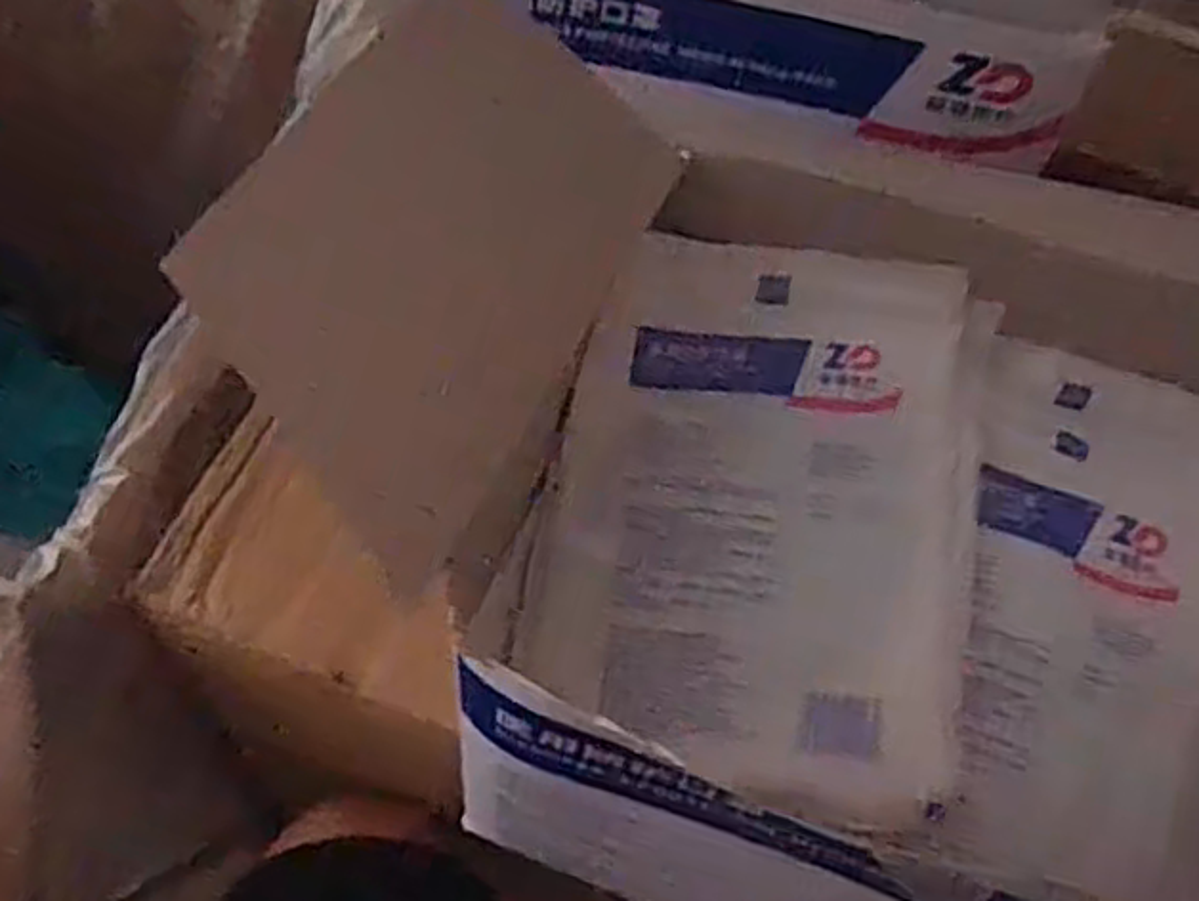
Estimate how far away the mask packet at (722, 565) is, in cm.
37.5
